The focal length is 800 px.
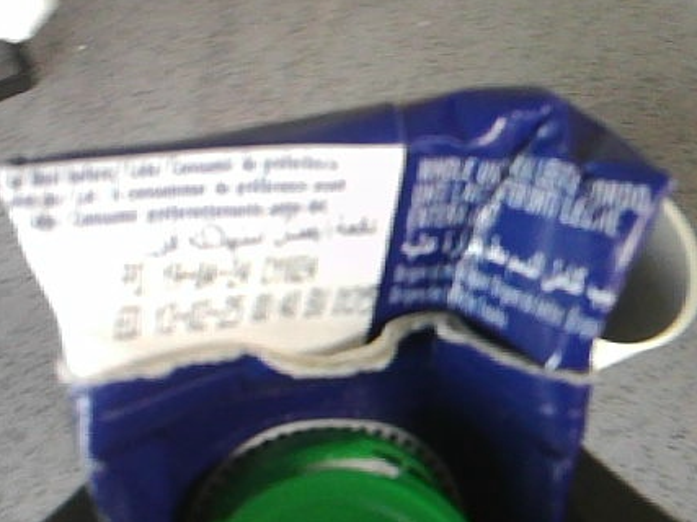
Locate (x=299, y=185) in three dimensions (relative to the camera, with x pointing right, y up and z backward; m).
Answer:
(-0.005, 0.007, -0.077)

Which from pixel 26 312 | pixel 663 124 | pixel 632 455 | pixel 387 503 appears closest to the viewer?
pixel 387 503

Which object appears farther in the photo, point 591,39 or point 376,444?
point 591,39

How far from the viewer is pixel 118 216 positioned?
72mm

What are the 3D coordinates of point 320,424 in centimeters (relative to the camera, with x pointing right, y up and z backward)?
(-0.3, -1.8, -8.9)

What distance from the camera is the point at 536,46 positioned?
19.10 inches

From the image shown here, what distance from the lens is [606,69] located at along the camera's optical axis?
492 mm

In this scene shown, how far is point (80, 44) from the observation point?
16.34 inches

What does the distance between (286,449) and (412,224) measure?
2.7cm

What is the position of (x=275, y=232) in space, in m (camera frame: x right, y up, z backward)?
(-0.007, 0.003, -0.079)

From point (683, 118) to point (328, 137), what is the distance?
0.469 m

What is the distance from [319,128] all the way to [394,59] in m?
0.394

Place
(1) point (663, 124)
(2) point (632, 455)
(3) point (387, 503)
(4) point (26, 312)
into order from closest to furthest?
(3) point (387, 503), (4) point (26, 312), (2) point (632, 455), (1) point (663, 124)

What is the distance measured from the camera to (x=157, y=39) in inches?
16.77

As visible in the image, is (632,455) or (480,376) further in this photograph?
(632,455)

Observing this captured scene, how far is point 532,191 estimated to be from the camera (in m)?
0.082

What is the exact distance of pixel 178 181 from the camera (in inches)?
2.87

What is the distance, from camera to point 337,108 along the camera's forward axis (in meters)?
0.436

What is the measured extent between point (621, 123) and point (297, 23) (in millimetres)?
200

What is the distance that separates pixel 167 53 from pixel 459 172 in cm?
37.3

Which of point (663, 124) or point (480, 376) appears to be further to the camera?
point (663, 124)

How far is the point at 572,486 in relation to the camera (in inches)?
3.57
